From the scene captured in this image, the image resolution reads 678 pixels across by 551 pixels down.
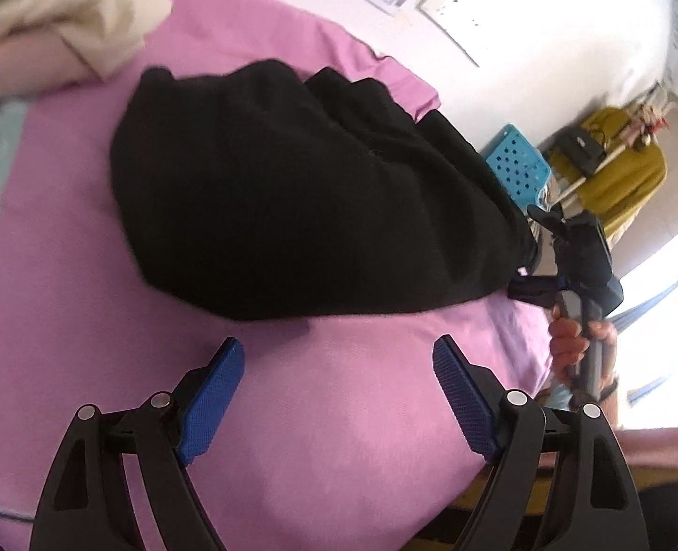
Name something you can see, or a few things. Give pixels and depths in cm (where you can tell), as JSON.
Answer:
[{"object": "black garment", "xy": [309, 206]}, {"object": "blue perforated basket", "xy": [517, 168], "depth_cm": 75.3}, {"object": "pink bed sheet", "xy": [339, 431]}, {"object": "rack", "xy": [610, 157]}]

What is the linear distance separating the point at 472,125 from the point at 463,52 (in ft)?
0.920

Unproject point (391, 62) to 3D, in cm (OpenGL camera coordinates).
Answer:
(9.3, 36.9, -40.2)

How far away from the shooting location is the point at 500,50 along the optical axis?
436mm

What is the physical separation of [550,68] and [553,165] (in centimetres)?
53.0

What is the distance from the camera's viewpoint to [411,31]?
1.188ft

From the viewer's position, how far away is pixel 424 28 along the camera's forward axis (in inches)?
14.19

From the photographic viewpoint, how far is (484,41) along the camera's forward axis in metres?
0.405

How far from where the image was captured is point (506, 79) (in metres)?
0.532

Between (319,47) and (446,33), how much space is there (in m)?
0.269

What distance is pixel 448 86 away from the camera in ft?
1.697

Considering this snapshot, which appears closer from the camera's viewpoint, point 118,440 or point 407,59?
point 118,440

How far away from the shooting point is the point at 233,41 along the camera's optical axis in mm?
263

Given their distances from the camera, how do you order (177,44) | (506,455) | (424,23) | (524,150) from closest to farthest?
(506,455), (177,44), (424,23), (524,150)

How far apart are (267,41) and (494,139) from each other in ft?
2.616

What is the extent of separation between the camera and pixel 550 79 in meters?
0.563

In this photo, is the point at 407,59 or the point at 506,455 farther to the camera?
the point at 407,59

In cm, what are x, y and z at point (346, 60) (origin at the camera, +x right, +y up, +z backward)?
(1.2, 32.8, -35.8)
